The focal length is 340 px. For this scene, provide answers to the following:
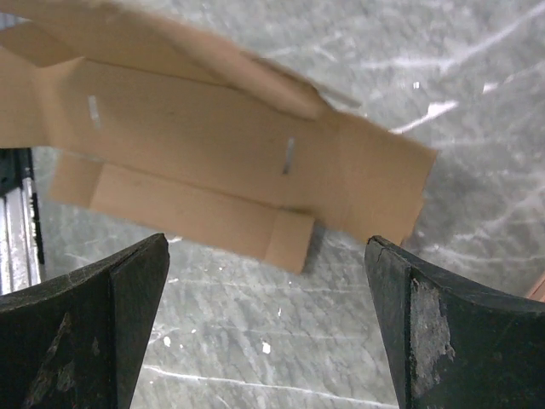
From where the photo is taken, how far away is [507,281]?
0.714ft

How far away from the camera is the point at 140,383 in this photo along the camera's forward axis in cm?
29.5

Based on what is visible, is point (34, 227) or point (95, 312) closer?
point (95, 312)

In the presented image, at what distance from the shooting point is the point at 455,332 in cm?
7.3

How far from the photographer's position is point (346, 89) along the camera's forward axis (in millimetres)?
284

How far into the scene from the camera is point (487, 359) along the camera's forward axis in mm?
62

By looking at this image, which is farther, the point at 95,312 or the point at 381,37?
the point at 381,37

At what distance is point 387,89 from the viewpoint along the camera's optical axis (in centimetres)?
27.1

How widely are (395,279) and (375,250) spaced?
0.024 meters

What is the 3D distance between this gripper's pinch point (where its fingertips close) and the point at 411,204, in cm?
9.9

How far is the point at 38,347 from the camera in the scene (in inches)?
2.75

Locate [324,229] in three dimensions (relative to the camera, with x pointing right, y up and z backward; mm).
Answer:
(36, -22, -266)

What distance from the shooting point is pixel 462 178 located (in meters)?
0.239

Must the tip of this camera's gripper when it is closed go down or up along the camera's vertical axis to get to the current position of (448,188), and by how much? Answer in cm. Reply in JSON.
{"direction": "up", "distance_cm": 2.6}

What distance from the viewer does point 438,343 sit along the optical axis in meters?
0.080

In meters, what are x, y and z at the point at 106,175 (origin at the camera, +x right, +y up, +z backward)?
(-0.154, 0.023, -0.298)

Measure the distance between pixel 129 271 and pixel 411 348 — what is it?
0.305 feet

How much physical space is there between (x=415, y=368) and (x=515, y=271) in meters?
0.168

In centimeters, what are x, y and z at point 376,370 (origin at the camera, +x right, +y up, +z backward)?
(6.9, -11.8, -23.3)

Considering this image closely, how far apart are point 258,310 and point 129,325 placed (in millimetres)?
170

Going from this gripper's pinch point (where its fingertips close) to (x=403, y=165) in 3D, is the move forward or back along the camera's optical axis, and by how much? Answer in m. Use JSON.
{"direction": "forward", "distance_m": 0.048}

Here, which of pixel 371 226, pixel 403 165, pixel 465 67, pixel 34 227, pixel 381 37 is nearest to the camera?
pixel 403 165

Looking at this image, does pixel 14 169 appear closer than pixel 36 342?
No

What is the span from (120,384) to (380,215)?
0.171 metres

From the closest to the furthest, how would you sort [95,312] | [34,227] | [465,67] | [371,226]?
[95,312] → [371,226] → [465,67] → [34,227]

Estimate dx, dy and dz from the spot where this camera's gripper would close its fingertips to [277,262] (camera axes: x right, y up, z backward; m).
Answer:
(0.002, -0.032, -0.117)

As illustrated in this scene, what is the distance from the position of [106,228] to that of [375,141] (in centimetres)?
28.4
